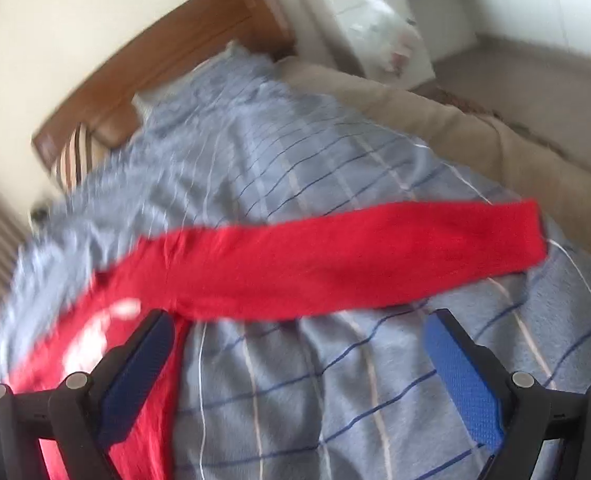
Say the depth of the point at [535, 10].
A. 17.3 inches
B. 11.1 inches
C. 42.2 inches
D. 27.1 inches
C
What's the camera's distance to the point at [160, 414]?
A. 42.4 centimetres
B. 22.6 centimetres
B
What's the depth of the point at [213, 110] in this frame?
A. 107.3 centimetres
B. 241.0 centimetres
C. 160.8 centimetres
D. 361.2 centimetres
A
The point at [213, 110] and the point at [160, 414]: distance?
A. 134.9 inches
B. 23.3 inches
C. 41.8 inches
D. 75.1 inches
C
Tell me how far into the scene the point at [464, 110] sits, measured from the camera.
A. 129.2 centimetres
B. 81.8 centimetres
A
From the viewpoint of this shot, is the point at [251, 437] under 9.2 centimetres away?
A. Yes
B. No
B
